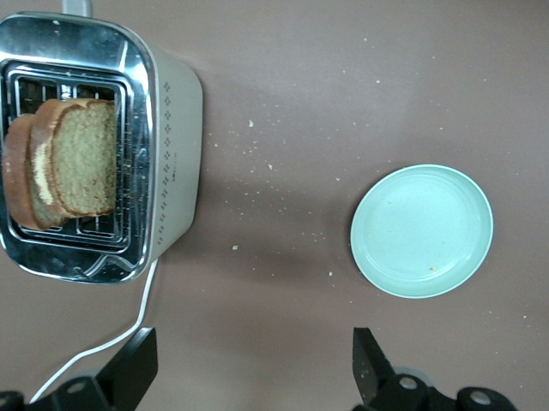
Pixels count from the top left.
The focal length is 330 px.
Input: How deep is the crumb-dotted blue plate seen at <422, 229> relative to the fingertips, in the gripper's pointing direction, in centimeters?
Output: 32.6 centimeters
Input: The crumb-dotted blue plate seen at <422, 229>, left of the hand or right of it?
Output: right
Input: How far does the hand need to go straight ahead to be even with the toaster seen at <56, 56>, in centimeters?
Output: 13.3 centimeters
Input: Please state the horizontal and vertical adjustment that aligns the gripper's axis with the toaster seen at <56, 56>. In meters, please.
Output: 0.179 meters to the left, then 0.182 meters up
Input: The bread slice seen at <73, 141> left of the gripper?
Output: yes
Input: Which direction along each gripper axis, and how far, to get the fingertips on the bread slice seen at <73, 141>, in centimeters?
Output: 15.9 centimeters to the left, then 10.8 centimeters up, then 11.9 centimeters forward
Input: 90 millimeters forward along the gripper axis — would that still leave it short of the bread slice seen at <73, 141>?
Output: yes
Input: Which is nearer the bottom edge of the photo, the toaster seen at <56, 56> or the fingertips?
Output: the fingertips
